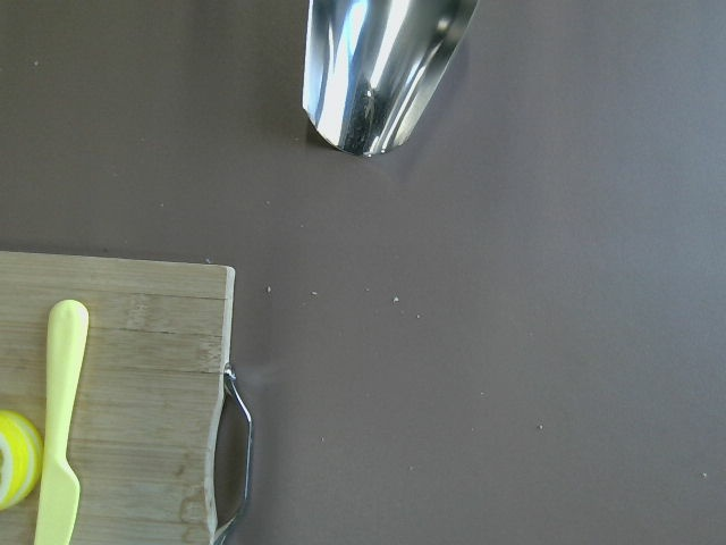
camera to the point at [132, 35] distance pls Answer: About 337 millimeters.
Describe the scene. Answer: A wooden board with a metal handle lies on a dark, crumb-speckled surface, partly out of view at the left. On it are a pale yellow knife-shaped utensil and a round yellow and white object at the edge. A shiny, curved metal piece comes in from the top.
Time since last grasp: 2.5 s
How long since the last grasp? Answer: It has been 2.5 s since the last grasp.
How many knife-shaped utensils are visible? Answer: There is one knife-shaped utensil.
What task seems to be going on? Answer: Unclear, possibly pretend food cutting
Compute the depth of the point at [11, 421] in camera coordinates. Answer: About 302 millimeters.
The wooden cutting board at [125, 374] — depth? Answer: About 313 millimeters.
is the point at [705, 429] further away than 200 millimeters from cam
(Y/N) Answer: Y.
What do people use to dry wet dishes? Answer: A dish towel
